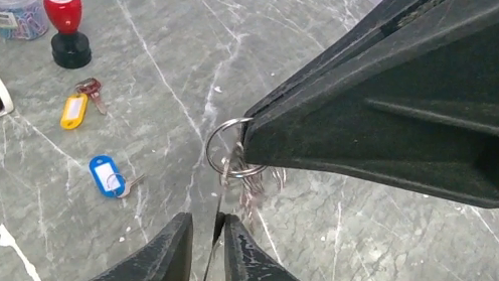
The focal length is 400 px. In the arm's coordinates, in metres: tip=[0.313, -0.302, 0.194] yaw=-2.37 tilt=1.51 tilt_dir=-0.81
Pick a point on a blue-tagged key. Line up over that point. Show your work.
Blue-tagged key: at (111, 183)
Going straight down, the gripper lands at: (226, 226)
Offset right in the image ≈ -0.082 m
Offset up in the image ≈ 0.133 m
Image right, in the arm's axes = (cos(yaw), sin(yaw)) = (cos(-2.37), sin(-2.37)) = (-0.717, -0.697)
Image up, in the arm's axes = (-sin(yaw), cos(yaw)) = (0.697, -0.717)
Move = offset right · image right + offset up · image up = -0.082 · (-0.717, -0.697) + 0.133 · (0.697, -0.717) = (0.151, -0.038) m
Goal = tip + move = (0.313, -0.302) + (0.151, -0.038) = (0.464, -0.340) m
Length of the move = √(0.151² + (-0.038)²) = 0.156 m
Already lined up (within 0.02 m)? 0.156 ≥ 0.02, so no
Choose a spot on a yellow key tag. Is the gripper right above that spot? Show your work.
Yellow key tag: at (77, 101)
Going straight down, the gripper lands at: (226, 226)
Offset right in the image ≈ -0.132 m
Offset up in the image ≈ 0.226 m
Image right, in the arm's axes = (cos(yaw), sin(yaw)) = (cos(-2.37), sin(-2.37)) = (-0.717, -0.697)
Image up, in the arm's axes = (-sin(yaw), cos(yaw)) = (0.697, -0.717)
Move = offset right · image right + offset up · image up = -0.132 · (-0.717, -0.697) + 0.226 · (0.697, -0.717) = (0.252, -0.070) m
Goal = tip + move = (0.313, -0.302) + (0.252, -0.070) = (0.565, -0.372) m
Length of the move = √(0.252² + (-0.070)²) = 0.262 m
Lined up (within 0.02 m)? 0.262 ≥ 0.02, so no
